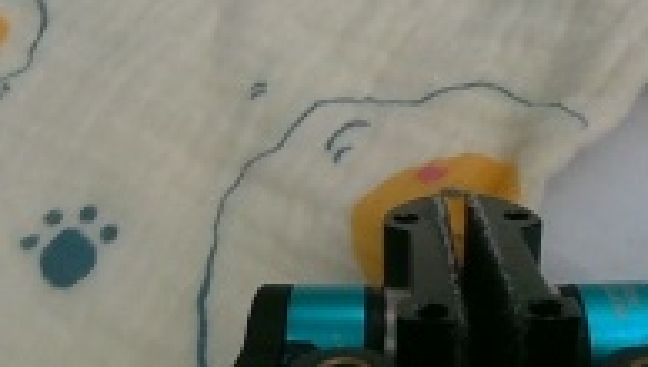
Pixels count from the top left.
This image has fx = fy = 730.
camera to the surface at (238, 255) distance pls
Use millimetres.
111 mm.
What's the distance to the surface at (509, 125) from the camera position (millimetres)?
111 mm.
Which one is closer up, the surface at (168, 321) or the surface at (85, 101)?
The surface at (168, 321).
I want to know how far the surface at (151, 181) is from the camera. Use millimetres.
134 mm.
For this image, determine the depth of the surface at (218, 11). Use millimetres.
151 mm.
